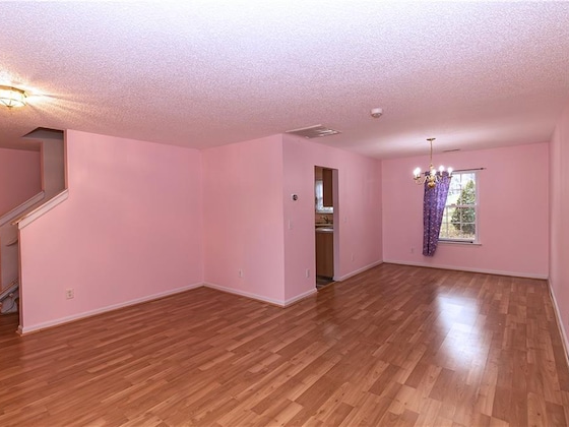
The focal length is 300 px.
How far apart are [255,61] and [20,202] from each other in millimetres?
5266

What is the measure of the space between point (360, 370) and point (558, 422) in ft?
4.11

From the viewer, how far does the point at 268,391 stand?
229 centimetres

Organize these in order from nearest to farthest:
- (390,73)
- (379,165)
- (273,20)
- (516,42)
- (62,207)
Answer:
(273,20), (516,42), (390,73), (62,207), (379,165)

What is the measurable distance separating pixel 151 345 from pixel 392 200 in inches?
228

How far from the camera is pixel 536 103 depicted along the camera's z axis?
124 inches

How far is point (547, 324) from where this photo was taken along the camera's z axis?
3574 mm

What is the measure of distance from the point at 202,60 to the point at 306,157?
2860mm

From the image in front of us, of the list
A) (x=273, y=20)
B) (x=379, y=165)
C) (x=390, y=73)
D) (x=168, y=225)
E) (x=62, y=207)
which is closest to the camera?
(x=273, y=20)

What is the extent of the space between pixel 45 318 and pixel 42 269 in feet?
1.90

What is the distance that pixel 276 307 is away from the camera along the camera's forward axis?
4.21 metres

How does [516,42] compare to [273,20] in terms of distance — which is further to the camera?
[516,42]

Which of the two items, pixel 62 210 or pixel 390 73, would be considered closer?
pixel 390 73

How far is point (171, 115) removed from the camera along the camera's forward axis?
316 cm

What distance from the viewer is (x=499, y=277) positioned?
5777 mm

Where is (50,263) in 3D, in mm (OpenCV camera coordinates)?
(-2840, 609, 3520)

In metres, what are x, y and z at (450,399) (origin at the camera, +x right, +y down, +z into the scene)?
(1.19, 1.33, 2.24)

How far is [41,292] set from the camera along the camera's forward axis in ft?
11.3

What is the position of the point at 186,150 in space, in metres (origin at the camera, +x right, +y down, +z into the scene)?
(-1.65, -1.05, 4.99)

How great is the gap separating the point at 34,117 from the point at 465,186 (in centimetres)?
706

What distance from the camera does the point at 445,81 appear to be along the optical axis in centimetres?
250

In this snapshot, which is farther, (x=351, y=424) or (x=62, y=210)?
(x=62, y=210)

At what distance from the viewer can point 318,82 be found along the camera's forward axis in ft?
7.99
